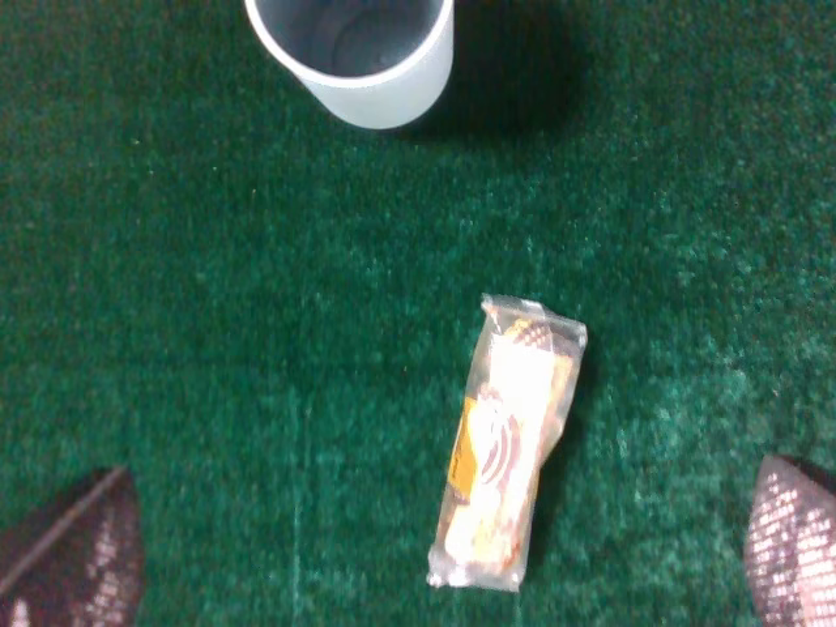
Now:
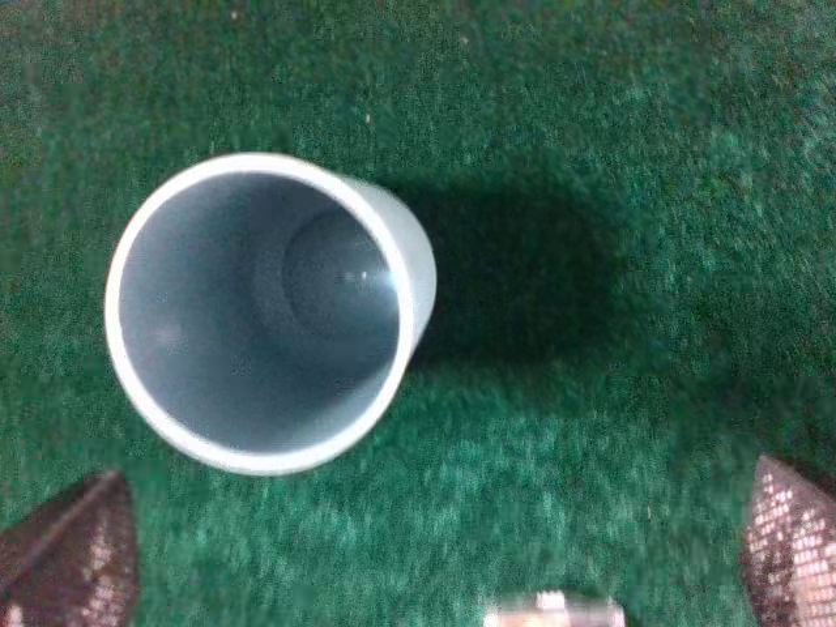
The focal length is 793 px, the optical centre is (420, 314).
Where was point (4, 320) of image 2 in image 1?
[105, 93]
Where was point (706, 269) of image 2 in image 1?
[651, 61]
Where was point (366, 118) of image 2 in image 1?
out of view
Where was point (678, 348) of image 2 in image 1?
[630, 121]
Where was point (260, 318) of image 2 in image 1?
hidden
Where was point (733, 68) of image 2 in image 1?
out of view
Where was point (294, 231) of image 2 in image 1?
[342, 26]
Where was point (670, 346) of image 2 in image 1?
[625, 120]
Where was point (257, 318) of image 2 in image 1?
hidden
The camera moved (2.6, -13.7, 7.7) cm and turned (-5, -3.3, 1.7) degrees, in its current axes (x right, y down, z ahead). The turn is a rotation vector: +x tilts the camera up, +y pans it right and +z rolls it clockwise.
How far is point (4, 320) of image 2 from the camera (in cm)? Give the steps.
In image 1: (105, 93)
Lens distortion: small
Corrected for the turn = (105, 93) rotated by (5, 3.3, -1.7) degrees = (141, 31)
Parallax in y = 31 - 320 = -289 px
Pixels from centre = 31 - 314 = -283 px
Depth = (focal length * move down - pixels from centre * move ahead) / parallax = (793 * (-13.7) - (-283) * 7.7) / (-289) = (-10864.1 - (-2179.1)) / (-289) = -8685 / (-289) = 30.1 cm
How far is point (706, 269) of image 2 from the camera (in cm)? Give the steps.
In image 1: (651, 61)
Lens distortion: small
Corrected for the turn = (651, 61) rotated by (5, 3.3, -1.7) degrees = (701, -31)
Parallax in y = -31 - 269 = -300 px
Pixels from centre = -31 - 314 = -345 px
Depth = (focal length * move down - pixels from centre * move ahead) / parallax = (793 * (-13.7) - (-345) * 7.7) / (-300) = (-10864.1 - (-2656.5)) / (-300) = -8207.6 / (-300) = 27.4 cm
